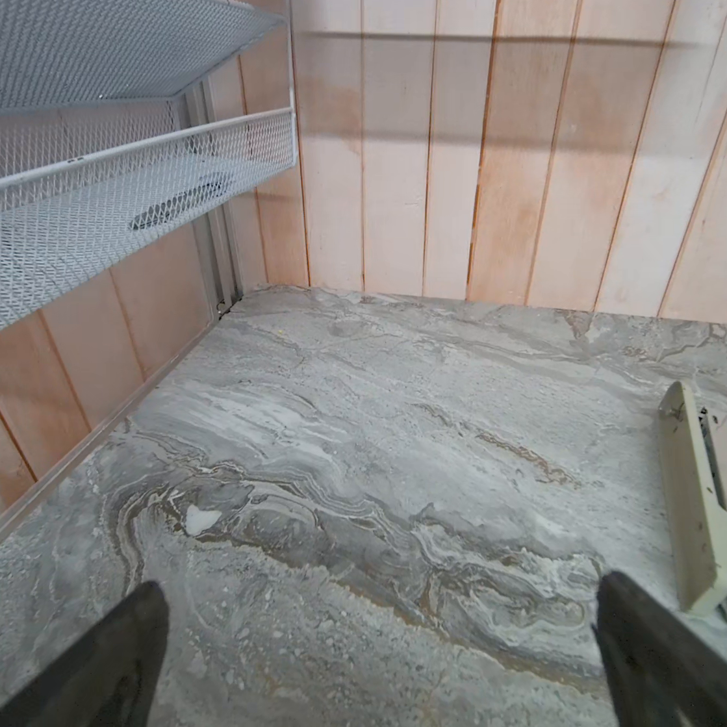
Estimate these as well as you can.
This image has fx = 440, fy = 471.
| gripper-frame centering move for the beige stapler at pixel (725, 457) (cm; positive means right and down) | (20.9, 8.4) |
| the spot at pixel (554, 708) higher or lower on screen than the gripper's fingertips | lower |
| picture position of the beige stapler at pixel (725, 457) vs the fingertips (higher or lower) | higher |
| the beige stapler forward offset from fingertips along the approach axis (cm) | 14.3 |
